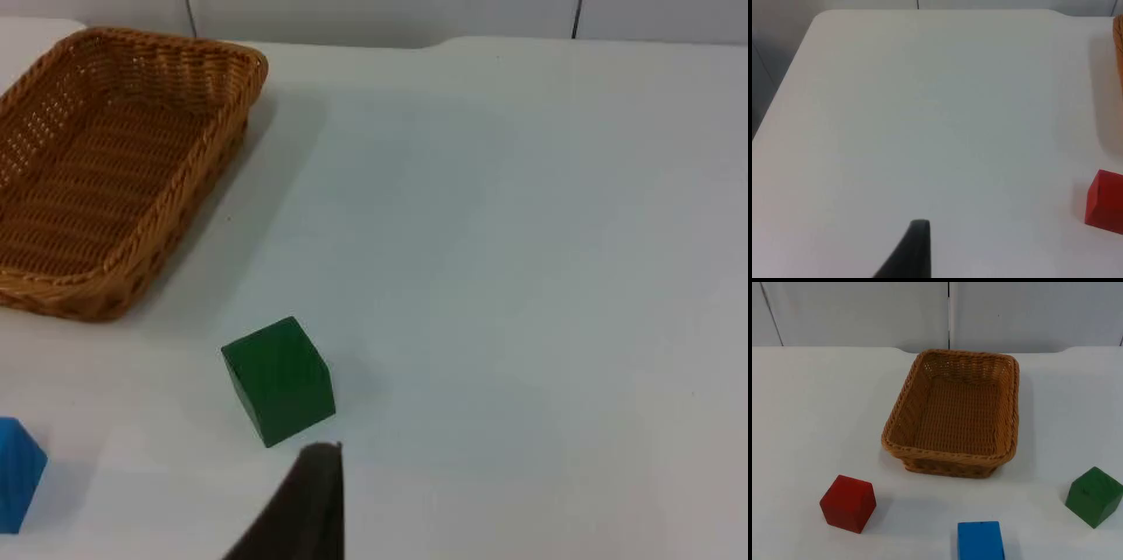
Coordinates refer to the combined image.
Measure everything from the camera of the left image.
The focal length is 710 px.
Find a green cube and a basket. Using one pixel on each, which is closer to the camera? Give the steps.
Green cube: at (278, 381), depth ≈ 40.7 cm
Basket: at (117, 162), depth ≈ 59.7 cm
Depths: 40.7 < 59.7
Closer: green cube
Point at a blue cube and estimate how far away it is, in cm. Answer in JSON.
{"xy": [18, 472], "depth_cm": 40.3}
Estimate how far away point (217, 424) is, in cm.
44.5
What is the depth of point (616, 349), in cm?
46.9
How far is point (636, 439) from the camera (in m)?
0.427
